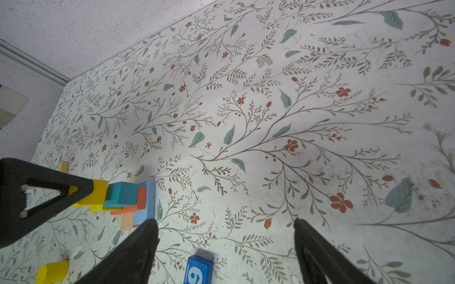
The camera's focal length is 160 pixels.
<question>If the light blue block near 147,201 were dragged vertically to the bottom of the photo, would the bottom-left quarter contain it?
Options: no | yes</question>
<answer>yes</answer>
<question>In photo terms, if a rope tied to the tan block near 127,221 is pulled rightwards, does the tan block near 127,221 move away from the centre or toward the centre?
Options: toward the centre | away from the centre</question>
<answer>toward the centre</answer>
